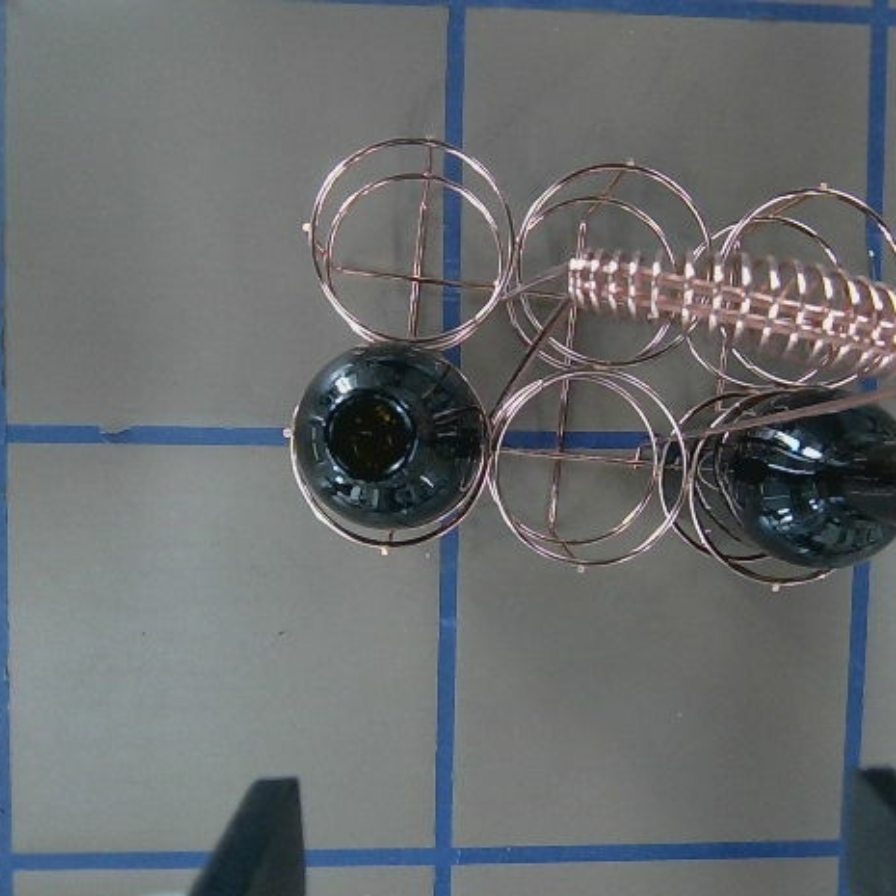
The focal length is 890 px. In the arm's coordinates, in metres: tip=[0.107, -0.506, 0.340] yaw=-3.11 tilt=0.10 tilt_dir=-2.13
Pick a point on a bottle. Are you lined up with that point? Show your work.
Bottle: pixel (392, 424)
Spot straight below the gripper: (490, 561)
Error right in the image ≈ -0.037 m
Error up in the image ≈ 0.068 m
Image right, in the arm's axes = (cos(yaw), sin(yaw)) = (cos(-3.11), sin(-3.11)) = (-1.000, -0.032)
Image up, in the arm's axes = (-sin(yaw), cos(yaw)) = (0.032, -1.000)
Move = error right × image right + error up × image up = -0.037 × (-1.000, -0.032) + 0.068 × (0.032, -1.000) = (0.039, -0.067) m
Target = tip + move = (0.107, -0.506) + (0.039, -0.067) = (0.146, -0.573) m
Length of the move = √(0.039² + (-0.067)²) = 0.078 m
Lined up (within 0.02 m)? 0.078 ≥ 0.02, so no
